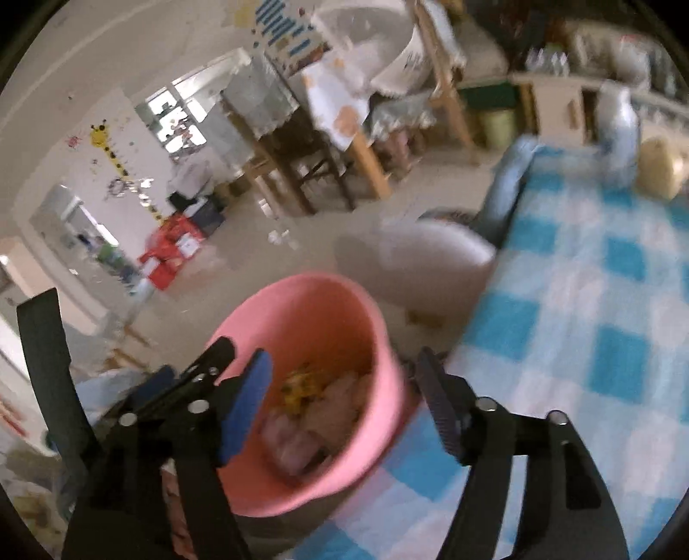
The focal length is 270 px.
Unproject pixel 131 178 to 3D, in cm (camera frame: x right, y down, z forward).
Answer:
(-238.7, -118.7, 204.0)

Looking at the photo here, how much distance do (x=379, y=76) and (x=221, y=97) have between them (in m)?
0.804

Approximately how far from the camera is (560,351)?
144 millimetres

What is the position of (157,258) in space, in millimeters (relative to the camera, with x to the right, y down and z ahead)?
(-1950, -276, 2217)

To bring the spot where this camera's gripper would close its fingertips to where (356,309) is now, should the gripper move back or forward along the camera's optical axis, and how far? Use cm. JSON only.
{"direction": "forward", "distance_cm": 8.3}

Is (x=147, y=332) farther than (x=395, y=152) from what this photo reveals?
Yes

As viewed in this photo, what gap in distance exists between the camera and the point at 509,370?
0.159m

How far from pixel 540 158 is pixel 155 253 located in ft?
9.685

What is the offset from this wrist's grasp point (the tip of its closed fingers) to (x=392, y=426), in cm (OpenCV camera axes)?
(3.3, 6.9, 4.8)

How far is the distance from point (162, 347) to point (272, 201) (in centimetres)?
139.1

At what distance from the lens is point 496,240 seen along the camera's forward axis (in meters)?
0.274

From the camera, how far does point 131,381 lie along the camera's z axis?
51.9cm

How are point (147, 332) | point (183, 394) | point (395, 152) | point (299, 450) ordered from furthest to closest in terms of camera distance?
point (147, 332)
point (395, 152)
point (299, 450)
point (183, 394)

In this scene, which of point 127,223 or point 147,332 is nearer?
point 147,332

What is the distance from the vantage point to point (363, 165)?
1.186 metres

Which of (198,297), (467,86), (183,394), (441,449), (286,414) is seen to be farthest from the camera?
(198,297)

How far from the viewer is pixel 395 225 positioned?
30.5 centimetres

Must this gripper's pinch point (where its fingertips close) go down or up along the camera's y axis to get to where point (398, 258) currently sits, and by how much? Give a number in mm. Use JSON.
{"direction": "up", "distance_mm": 69}

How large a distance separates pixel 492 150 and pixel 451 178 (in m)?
0.377

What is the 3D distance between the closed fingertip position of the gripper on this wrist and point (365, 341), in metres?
0.133

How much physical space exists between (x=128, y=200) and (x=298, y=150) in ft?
7.632

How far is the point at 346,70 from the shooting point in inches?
32.45

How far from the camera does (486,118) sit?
1.035 m

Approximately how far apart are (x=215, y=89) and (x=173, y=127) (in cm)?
102.4

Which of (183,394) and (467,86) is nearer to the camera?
(183,394)

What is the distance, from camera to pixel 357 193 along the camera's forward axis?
152.1 centimetres

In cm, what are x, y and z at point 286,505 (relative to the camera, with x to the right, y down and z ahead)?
(-3.6, 13.2, 11.5)
